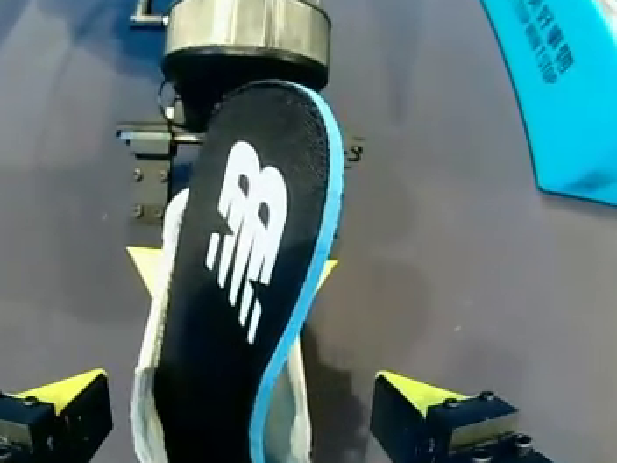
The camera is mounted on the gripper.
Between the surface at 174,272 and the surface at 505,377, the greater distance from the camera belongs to the surface at 505,377.
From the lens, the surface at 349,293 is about 25.2 cm away.
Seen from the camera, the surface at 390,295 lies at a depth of 25.5 cm.
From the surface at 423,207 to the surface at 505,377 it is 15.2 cm.
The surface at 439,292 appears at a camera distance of 25.9 cm.
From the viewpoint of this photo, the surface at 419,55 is 30.9 cm away.
